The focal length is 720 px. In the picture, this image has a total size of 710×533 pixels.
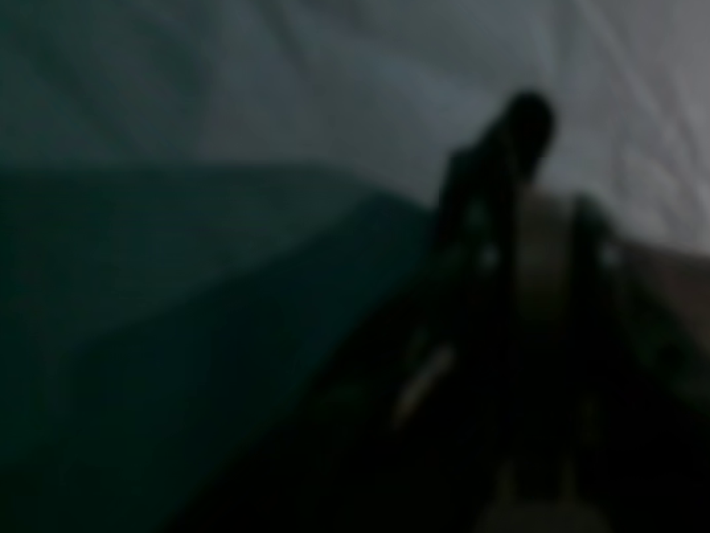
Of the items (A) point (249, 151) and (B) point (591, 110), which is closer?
(A) point (249, 151)

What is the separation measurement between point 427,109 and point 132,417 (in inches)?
3.81

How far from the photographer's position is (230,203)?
0.157 metres

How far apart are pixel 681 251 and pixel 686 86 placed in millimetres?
60

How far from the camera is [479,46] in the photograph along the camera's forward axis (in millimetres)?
192

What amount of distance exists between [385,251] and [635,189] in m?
0.101

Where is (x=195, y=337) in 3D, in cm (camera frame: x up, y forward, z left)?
(-1.4, 15.1, 3.0)

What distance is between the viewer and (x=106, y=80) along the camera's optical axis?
0.479 feet

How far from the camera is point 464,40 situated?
19.0 cm

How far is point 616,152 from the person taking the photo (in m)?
0.221

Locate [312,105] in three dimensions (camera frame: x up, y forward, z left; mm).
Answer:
(35, 167, 8)

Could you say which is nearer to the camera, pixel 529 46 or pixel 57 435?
pixel 57 435

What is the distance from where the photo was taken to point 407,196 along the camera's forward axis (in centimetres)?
17.9

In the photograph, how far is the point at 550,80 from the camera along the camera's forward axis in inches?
8.14

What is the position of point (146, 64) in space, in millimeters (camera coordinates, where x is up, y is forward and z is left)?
(37, 150, 37)

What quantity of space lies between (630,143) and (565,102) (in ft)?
0.107

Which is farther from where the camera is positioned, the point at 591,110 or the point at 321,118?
the point at 591,110

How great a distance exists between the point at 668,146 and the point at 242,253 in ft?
0.516

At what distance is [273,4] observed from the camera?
0.535 ft

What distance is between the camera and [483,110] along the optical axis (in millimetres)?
193

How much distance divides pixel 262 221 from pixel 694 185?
16.6 centimetres
